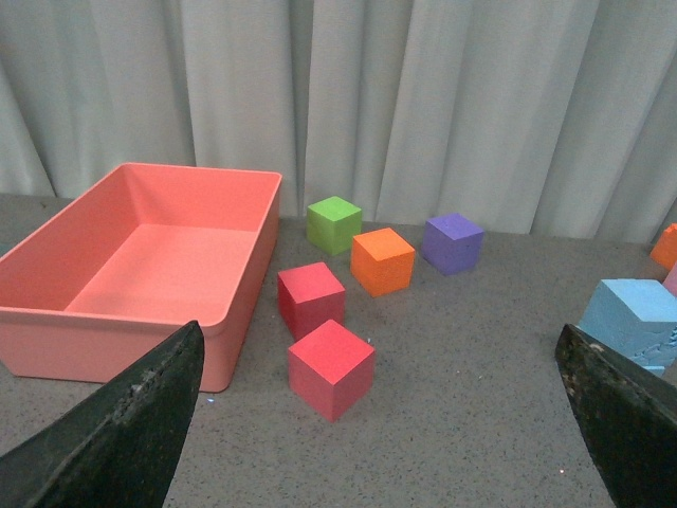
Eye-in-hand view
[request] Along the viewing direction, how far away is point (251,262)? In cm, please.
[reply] 46 cm
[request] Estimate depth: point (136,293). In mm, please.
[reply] 535 mm
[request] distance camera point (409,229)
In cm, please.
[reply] 72 cm
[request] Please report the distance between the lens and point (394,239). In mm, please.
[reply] 566 mm
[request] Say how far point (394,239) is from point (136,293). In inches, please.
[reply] 13 in
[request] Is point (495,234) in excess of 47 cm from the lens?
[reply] Yes
